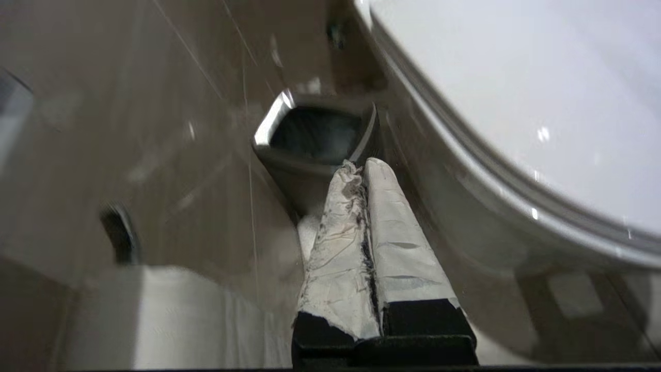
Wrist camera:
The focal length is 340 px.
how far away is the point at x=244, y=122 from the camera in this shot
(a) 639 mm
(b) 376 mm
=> a
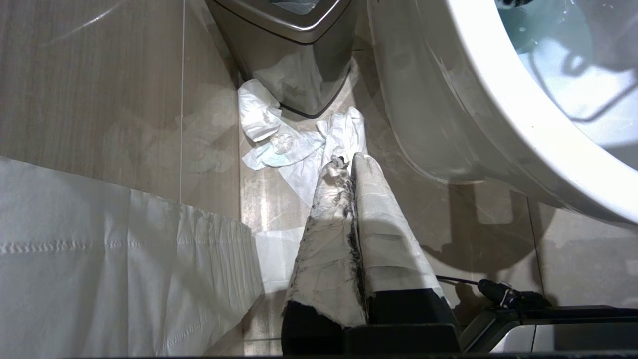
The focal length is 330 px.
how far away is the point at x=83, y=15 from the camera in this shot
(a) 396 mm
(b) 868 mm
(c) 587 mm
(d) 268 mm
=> d
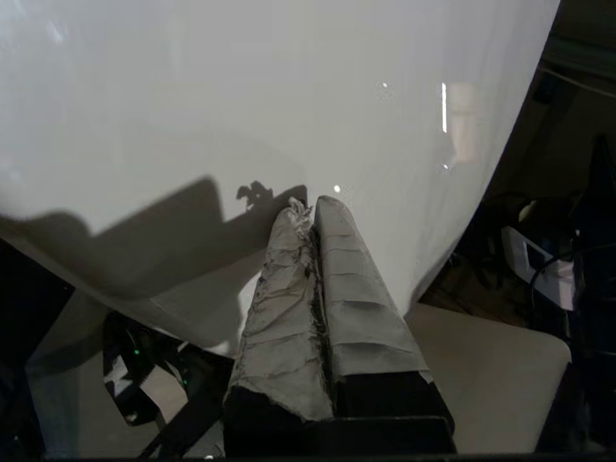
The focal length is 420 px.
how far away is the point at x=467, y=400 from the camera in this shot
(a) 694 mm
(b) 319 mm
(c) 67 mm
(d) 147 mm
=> b
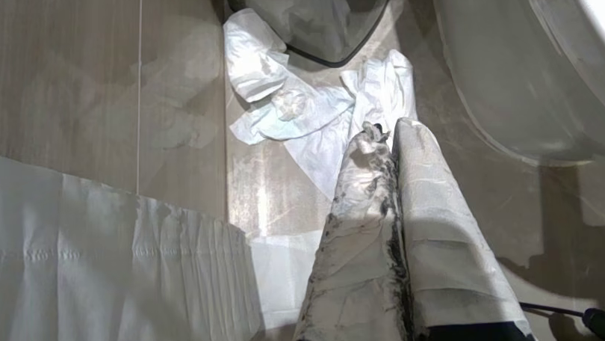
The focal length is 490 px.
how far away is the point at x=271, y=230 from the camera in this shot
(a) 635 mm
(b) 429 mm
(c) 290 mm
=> a
